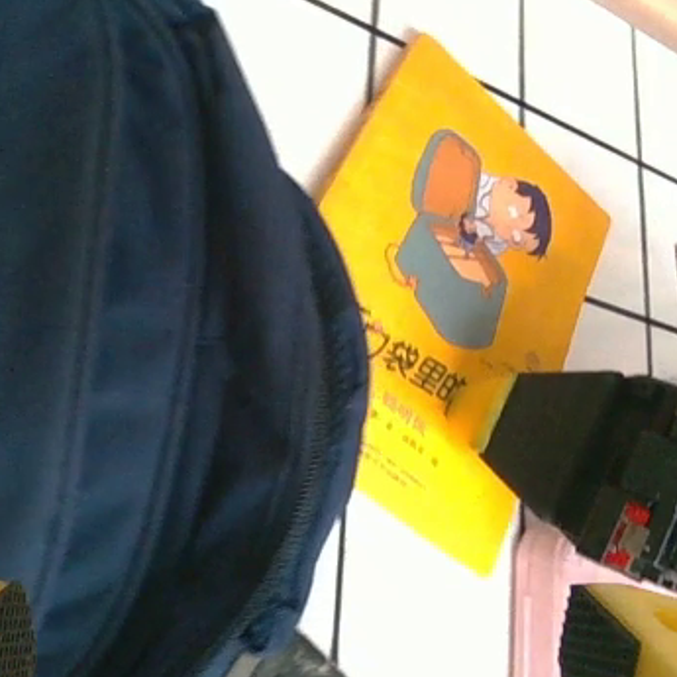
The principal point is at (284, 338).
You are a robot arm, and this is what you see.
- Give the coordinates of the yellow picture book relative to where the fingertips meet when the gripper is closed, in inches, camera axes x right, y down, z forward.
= (3.3, -3.1, 10.5)
